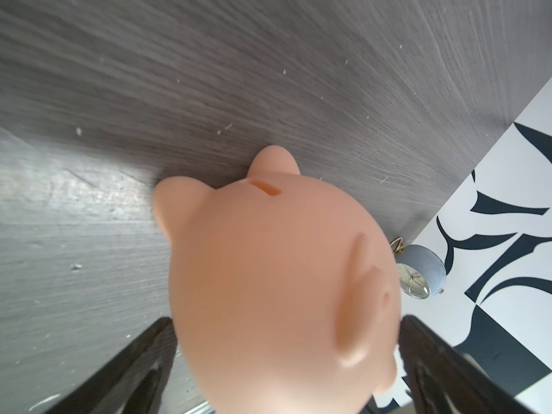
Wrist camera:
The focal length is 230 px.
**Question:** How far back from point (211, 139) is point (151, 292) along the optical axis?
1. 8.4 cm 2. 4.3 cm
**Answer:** 2.

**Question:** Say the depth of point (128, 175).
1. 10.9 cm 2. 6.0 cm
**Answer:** 1.

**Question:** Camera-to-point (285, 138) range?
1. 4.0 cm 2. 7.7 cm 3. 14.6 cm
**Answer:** 3.

